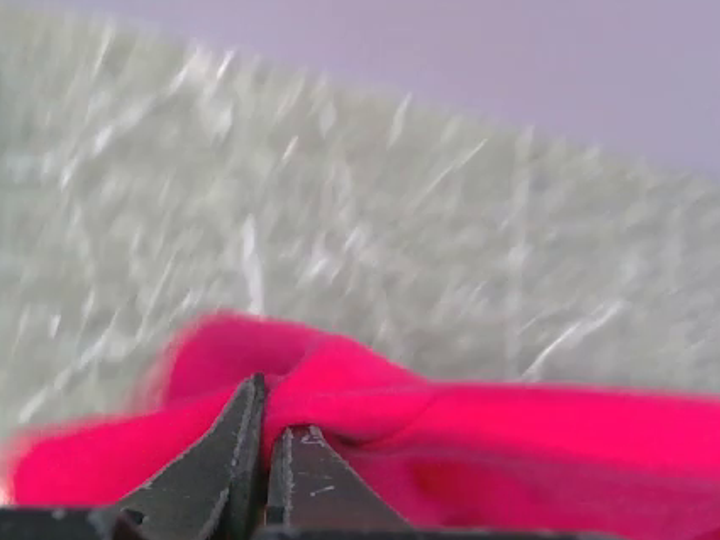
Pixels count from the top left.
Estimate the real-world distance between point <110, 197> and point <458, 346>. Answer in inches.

~12.2 inches

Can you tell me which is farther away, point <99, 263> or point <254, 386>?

point <99, 263>

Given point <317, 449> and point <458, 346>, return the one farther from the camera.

point <458, 346>

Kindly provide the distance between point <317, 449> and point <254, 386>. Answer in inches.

~1.6 inches

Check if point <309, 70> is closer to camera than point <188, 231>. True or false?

false

